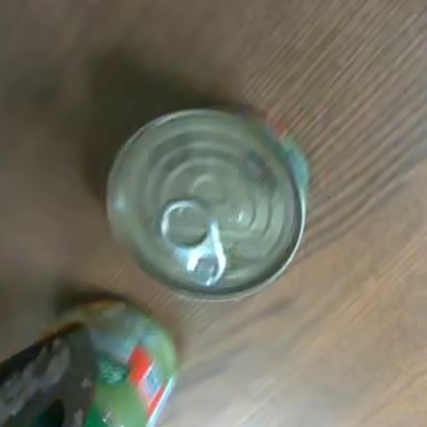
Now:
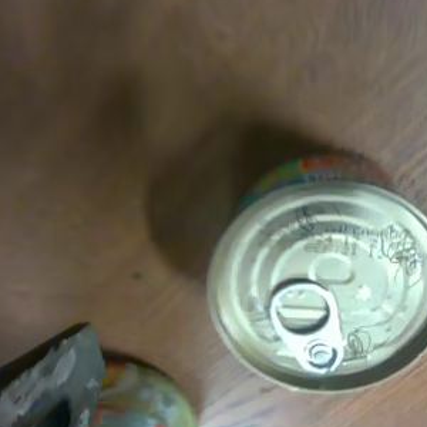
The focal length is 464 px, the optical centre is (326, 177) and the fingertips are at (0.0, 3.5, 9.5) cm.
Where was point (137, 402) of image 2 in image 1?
[120, 326]
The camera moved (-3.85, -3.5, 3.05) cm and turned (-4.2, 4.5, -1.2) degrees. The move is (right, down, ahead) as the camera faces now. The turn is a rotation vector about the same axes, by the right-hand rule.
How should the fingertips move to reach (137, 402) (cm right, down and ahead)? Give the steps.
In image 1: (120, 326)
Lens distortion: small
Corrected for the turn = (120, 326) rotated by (4.2, -4.5, 1.2) degrees = (77, 290)
Shift in y = 290 - 402 = -112 px
Pixels from centre = 290 - 177 = 113 px
Depth = (focal length * move down - pixels from centre * move ahead) / shift = (464 * (-3.5) - 113 * 3.05) / (-112) = (-1624 - 344.65) / (-112) = -1968.65 / (-112) = 17.6 cm
Right of the camera = (x - centre x) * depth / focal length = (137 - 326) * 17.6 / 464 = -7.2 cm
Down from the camera = (y - centre y) * depth / focal length = (402 - 177) * 17.6 / 464 = 8.5 cm
Offset = (right, down, depth) - fingertips = (-7.2, 8.5, 17.6) - (0.0, 3.5, 9.5) = (-7.2, 5.0, 8.1) cm
Between the fingers? no
